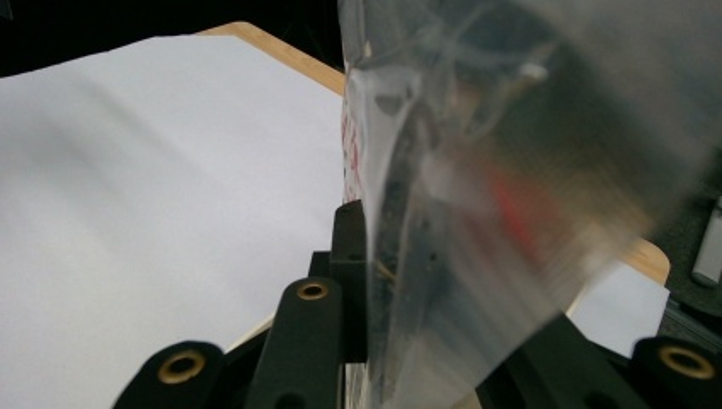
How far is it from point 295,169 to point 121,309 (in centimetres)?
21.7

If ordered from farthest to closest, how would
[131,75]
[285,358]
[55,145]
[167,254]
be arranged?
[131,75] → [55,145] → [167,254] → [285,358]

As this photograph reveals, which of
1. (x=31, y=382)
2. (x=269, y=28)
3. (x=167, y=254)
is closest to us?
(x=31, y=382)

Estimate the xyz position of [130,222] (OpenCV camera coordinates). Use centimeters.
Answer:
(-22.5, 1.8, 36.0)

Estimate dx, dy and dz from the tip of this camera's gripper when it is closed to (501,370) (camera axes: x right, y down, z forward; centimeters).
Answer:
(1.6, 2.3, -4.8)

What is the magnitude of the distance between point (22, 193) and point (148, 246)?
154 mm

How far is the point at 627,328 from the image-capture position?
1.101 ft

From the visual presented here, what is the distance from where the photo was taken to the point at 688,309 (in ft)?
3.70

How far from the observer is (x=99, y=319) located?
29.4cm

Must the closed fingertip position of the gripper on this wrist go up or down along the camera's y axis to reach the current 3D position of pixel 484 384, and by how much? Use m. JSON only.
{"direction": "down", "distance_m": 0.027}

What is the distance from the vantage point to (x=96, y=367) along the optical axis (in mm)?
270

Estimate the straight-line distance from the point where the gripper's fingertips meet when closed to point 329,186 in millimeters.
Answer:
308

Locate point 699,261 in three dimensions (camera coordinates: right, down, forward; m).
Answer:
(1.130, 0.191, 1.228)

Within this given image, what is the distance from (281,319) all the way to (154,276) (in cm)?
30.9

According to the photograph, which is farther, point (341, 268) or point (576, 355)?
point (341, 268)

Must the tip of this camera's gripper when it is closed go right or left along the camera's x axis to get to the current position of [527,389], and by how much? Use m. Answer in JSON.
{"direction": "right", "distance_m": 0.016}

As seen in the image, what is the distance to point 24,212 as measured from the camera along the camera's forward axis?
0.36 metres

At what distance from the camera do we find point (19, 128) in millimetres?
432

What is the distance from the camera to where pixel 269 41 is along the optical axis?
0.67 m

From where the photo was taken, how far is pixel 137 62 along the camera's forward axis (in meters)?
0.55

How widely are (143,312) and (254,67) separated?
1.343 ft

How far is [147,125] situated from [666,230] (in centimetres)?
165.9

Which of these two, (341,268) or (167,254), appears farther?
(167,254)

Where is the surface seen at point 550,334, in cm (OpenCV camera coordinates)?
(3.2, 2.2, 6.3)

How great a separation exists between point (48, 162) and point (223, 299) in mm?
272

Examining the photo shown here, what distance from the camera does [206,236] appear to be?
35.7 centimetres

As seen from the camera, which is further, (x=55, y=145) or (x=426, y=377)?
(x=55, y=145)
